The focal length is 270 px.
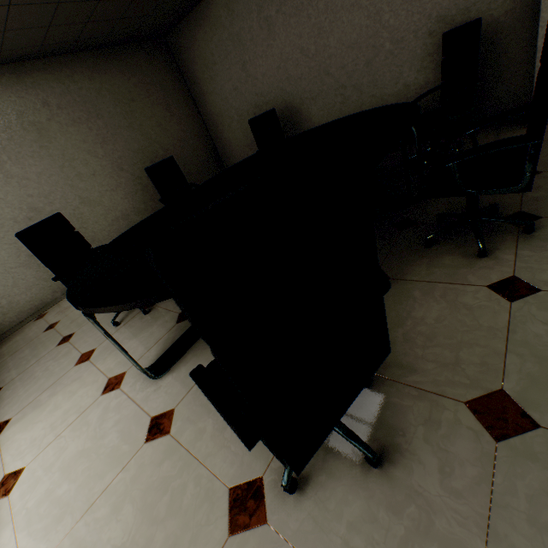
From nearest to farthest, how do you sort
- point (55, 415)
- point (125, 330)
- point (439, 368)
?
point (439, 368) → point (55, 415) → point (125, 330)

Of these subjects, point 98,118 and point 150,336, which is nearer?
point 150,336

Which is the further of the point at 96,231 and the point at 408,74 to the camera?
the point at 96,231

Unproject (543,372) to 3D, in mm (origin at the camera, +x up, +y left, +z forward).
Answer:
(-399, -1087, 1106)

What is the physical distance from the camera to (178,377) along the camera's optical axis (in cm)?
190

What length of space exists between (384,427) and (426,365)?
372 millimetres

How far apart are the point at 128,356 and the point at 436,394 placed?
1.77 m

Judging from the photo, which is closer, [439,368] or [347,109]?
[439,368]

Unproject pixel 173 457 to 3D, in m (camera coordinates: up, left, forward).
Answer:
(-0.95, 0.52, 1.42)

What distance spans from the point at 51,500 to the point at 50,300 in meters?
3.71

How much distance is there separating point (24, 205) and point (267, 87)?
4263 millimetres

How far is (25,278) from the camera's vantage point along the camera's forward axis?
405 cm

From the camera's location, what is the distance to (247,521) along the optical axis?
1075mm

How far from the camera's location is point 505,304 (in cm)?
141

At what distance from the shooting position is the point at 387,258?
210 cm

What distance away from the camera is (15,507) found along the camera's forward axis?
1.53 metres

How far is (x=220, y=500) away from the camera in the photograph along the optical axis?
3.84ft

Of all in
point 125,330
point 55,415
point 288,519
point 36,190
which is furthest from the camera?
point 36,190

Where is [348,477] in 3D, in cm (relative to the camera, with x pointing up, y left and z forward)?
(-79, -29, 107)

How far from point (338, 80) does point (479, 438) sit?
471 centimetres

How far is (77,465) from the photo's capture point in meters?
1.61

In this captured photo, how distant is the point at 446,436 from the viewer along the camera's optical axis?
1.06 meters

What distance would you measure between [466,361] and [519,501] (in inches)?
20.4
